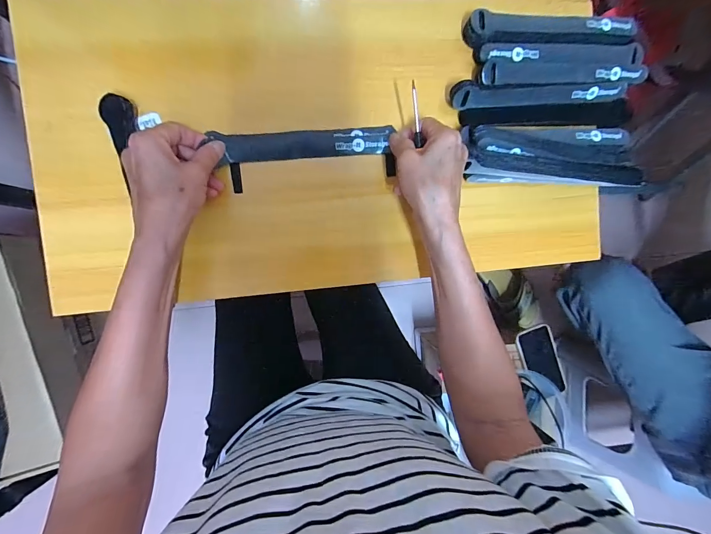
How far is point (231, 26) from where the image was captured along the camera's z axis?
0.33 meters

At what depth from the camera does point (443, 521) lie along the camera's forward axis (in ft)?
0.68

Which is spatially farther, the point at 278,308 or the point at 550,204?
the point at 278,308

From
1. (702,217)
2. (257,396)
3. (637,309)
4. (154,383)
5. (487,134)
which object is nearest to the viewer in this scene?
(154,383)

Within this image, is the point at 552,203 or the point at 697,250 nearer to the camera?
the point at 552,203

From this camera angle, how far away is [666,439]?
605 mm

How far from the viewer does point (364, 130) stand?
361 millimetres

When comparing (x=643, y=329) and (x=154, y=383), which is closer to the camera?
(x=154, y=383)

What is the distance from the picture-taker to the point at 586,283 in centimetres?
57.9

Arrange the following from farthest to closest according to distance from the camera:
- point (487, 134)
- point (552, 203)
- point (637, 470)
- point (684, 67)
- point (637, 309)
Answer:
point (637, 470)
point (684, 67)
point (637, 309)
point (552, 203)
point (487, 134)

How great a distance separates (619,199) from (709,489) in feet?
2.40

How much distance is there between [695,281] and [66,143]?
1268 millimetres

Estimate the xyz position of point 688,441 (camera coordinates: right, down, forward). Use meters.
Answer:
(0.568, 0.299, 0.585)

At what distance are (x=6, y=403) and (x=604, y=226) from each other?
1413mm

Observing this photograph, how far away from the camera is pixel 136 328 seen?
10.66 inches

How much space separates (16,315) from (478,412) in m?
0.59

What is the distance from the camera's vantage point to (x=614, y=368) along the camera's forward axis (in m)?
0.61

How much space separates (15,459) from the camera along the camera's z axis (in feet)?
1.55

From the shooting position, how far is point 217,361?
18.26 inches

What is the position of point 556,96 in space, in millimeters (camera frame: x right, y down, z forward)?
(221, -188, 378)

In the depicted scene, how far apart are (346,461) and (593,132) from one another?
0.42 metres

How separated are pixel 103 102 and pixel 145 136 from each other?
0.09 metres

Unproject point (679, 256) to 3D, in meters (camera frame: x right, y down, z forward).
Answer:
(0.855, -0.026, 0.902)
